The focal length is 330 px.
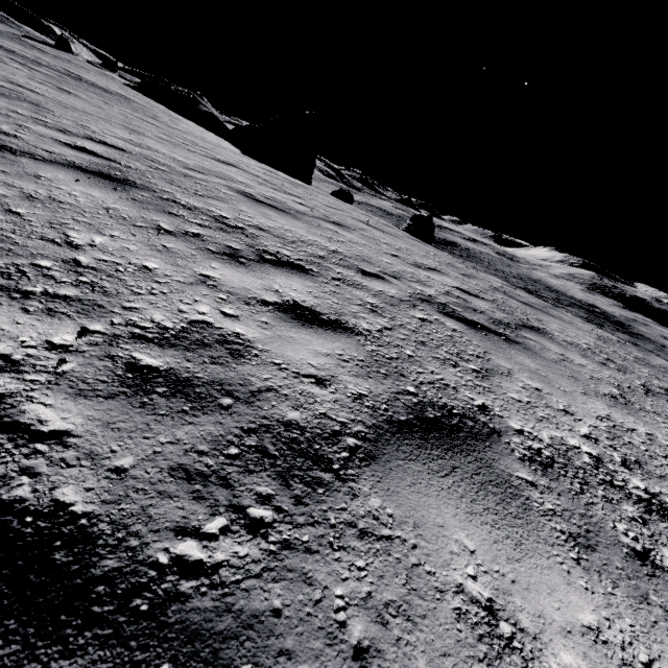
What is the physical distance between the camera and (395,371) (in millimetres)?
2158

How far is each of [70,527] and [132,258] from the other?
1787 millimetres

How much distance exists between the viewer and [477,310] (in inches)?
184

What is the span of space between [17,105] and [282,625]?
298 inches

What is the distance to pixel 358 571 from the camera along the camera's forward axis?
0.98 meters

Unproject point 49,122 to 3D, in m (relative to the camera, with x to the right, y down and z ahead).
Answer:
(-4.16, -3.09, 4.89)

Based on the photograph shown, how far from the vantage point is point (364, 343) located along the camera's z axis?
2.34 m

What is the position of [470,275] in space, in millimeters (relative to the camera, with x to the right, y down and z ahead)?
(3213, -1391, 7879)

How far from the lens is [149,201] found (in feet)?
11.1

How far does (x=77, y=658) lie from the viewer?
2.09 ft

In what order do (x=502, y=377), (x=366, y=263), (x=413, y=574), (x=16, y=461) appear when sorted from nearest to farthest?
(x=16, y=461) → (x=413, y=574) → (x=502, y=377) → (x=366, y=263)

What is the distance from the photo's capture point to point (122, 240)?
234 centimetres

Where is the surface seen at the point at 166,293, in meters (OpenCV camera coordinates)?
(-0.97, -0.23, 1.94)

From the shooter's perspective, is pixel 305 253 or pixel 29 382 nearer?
pixel 29 382

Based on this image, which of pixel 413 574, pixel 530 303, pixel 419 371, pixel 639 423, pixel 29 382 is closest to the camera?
pixel 413 574

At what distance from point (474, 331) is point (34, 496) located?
12.0 feet

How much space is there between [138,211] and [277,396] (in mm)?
2520

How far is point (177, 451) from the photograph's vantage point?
1.10 meters

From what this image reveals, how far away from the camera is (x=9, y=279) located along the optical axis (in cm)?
153

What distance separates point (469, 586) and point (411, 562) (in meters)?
0.20

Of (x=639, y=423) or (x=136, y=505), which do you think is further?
(x=639, y=423)

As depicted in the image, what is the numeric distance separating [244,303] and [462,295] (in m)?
4.01

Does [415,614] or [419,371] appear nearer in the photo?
[415,614]
